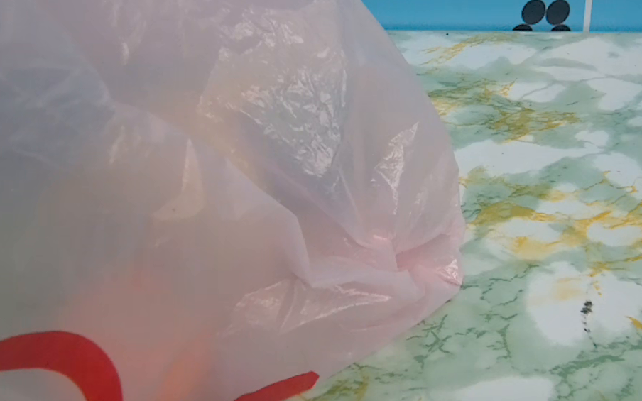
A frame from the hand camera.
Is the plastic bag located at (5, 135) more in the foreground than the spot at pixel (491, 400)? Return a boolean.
true
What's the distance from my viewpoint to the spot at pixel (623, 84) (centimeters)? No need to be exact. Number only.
32
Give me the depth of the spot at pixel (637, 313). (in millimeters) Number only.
196
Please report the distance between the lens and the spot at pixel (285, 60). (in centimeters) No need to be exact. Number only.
15
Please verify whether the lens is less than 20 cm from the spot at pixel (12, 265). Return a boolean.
true
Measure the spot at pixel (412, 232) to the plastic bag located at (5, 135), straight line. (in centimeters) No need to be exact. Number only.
14
